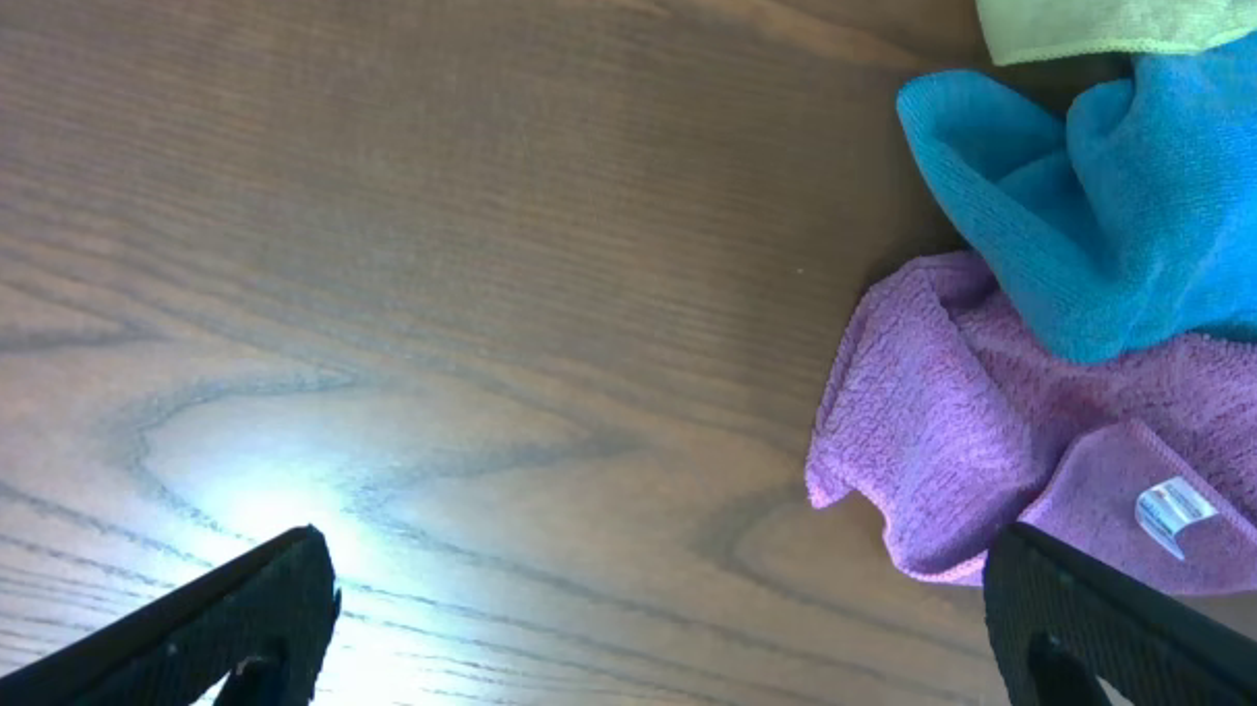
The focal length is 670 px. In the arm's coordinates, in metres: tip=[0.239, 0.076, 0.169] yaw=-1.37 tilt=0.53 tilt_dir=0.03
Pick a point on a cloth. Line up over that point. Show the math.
Cloth: at (1135, 210)
Going straight down, the gripper lands at: (605, 457)
Gap right in the picture ≈ 0.183 m
Gap up in the picture ≈ 0.090 m
Picture right, in the arm's axes = (cos(yaw), sin(yaw)) = (cos(-1.37), sin(-1.37)) = (0.199, -0.980)
Picture up, in the arm's axes = (-sin(yaw), cos(yaw)) = (0.980, 0.199)
Move = gap right * picture right + gap up * picture up = 0.183 * (0.199, -0.980) + 0.090 * (0.980, 0.199) = (0.125, -0.161) m
Target = tip + move = (0.239, 0.076) + (0.125, -0.161) = (0.364, -0.085) m
Distance to move = sqrt(0.125^2 + (-0.161)^2) = 0.204 m
Already lined up (within 0.02 m)? 0.204 >= 0.02, so no
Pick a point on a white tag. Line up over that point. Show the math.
White tag: at (1173, 506)
Going straight down, the gripper lands at: (605, 457)
Gap right in the picture ≈ 0.236 m
Gap up in the picture ≈ -0.020 m
Picture right, in the arm's axes = (cos(yaw), sin(yaw)) = (cos(-1.37), sin(-1.37)) = (0.199, -0.980)
Picture up, in the arm's axes = (-sin(yaw), cos(yaw)) = (0.980, 0.199)
Move = gap right * picture right + gap up * picture up = 0.236 * (0.199, -0.980) + (-0.020) * (0.980, 0.199) = (0.027, -0.235) m
Target = tip + move = (0.239, 0.076) + (0.027, -0.235) = (0.266, -0.159) m
Distance to move = sqrt(0.027^2 + (-0.235)^2) = 0.237 m
Already lined up (within 0.02 m)? 0.237 >= 0.02, so no
